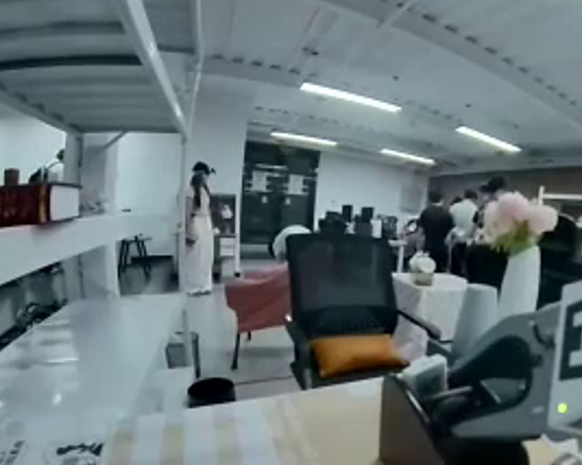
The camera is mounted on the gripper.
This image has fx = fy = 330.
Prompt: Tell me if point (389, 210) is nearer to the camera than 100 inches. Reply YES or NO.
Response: NO

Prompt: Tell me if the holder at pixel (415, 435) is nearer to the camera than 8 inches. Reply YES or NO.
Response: NO

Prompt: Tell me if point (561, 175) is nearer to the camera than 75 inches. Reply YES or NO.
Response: NO

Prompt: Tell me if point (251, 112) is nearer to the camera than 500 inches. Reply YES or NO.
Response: YES

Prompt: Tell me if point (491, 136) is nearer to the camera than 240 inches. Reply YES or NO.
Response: YES

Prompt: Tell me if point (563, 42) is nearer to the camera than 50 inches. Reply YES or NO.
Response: NO

